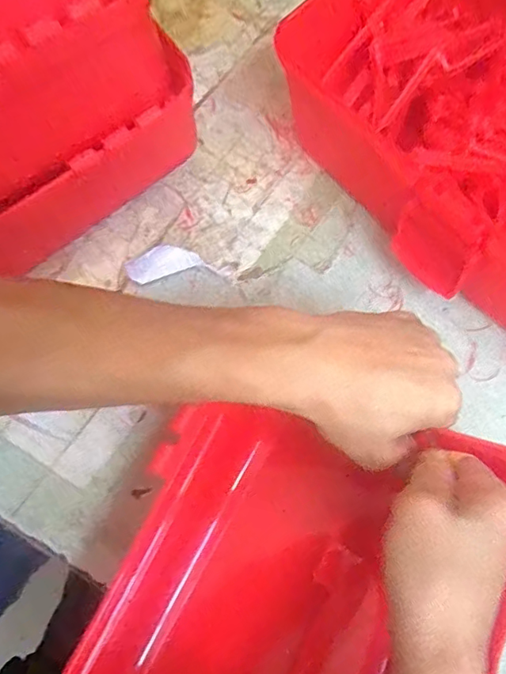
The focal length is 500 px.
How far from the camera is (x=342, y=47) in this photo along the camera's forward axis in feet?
1.298

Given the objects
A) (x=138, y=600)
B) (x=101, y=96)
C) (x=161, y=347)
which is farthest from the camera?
(x=101, y=96)

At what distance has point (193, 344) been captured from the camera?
0.801ft

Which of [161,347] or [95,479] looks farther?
[95,479]

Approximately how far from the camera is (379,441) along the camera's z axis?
25.2cm

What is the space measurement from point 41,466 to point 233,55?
14.69 inches

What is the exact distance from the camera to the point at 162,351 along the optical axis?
244 mm

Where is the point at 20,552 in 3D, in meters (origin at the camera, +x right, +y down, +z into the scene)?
(-0.281, 0.276, 0.639)

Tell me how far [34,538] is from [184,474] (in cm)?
14.2

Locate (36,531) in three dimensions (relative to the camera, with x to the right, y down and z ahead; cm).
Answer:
(-14.7, 14.0, 36.0)

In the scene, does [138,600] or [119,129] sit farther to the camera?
[119,129]

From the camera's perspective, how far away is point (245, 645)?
0.326 metres

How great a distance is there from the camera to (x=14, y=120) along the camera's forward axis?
0.339 m

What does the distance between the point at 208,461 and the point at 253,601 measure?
11.0 cm

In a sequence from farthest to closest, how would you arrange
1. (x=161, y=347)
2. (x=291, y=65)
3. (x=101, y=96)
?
1. (x=291, y=65)
2. (x=101, y=96)
3. (x=161, y=347)

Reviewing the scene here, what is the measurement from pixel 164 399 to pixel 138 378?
0.054 feet

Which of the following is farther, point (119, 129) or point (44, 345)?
point (119, 129)

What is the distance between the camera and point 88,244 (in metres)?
0.442

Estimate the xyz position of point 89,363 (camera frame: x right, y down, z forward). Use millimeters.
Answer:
(-72, 17, 247)

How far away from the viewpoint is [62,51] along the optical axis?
32.9 cm

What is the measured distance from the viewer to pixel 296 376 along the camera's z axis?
0.243 m

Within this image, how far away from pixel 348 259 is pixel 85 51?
202mm

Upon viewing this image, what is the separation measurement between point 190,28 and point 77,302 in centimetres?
34.6
